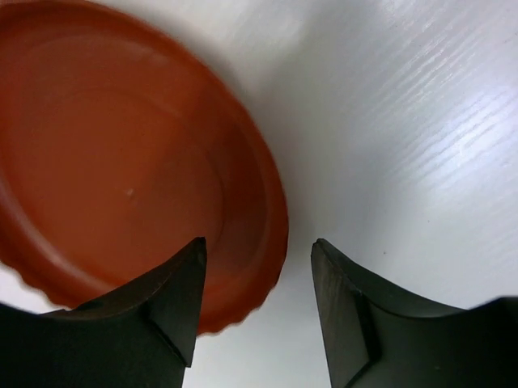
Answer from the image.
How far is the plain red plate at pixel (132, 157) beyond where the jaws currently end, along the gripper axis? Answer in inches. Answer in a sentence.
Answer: Only counting the approach direction, the plain red plate at pixel (132, 157) is forward of the fingertip plane by 1.2 in.
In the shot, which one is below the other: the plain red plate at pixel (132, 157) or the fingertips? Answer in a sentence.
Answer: The fingertips appear below the plain red plate at pixel (132, 157) in the shot.
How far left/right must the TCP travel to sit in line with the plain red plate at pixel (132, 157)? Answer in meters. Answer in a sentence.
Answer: To line the gripper up with the plain red plate at pixel (132, 157), it needs to move 0.059 m to the left.
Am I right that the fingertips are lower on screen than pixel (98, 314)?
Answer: No.
